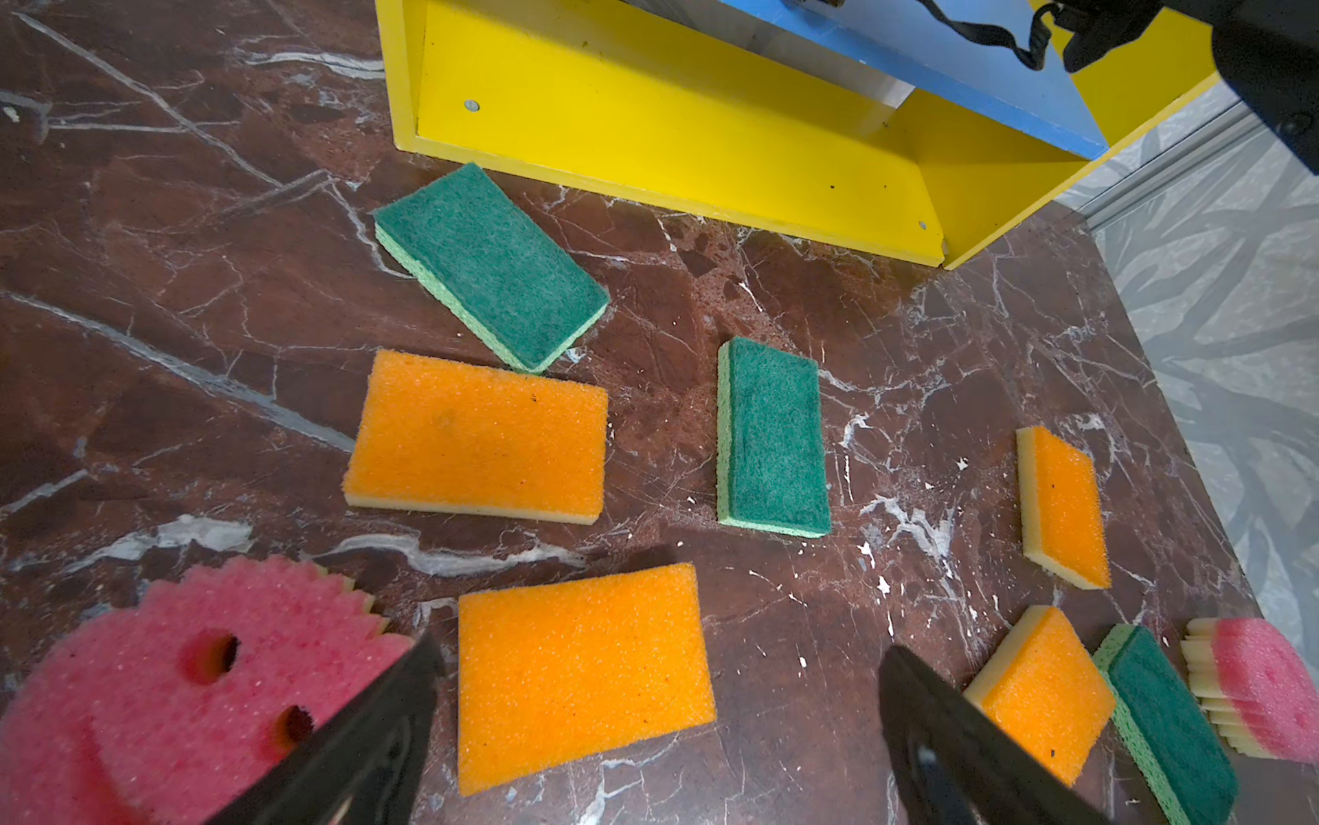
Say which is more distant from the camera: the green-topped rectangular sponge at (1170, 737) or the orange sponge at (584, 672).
Between the green-topped rectangular sponge at (1170, 737) and the orange sponge at (584, 672), the more distant from the lens is the green-topped rectangular sponge.

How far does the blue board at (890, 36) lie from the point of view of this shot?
The camera sees the blue board at (890, 36) at a depth of 10.7 in.

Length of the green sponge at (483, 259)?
Along its longest axis, the green sponge at (483, 259) measures 4.7 in.

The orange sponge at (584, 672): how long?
Measured along its longest side, the orange sponge at (584, 672) is about 4.5 in.

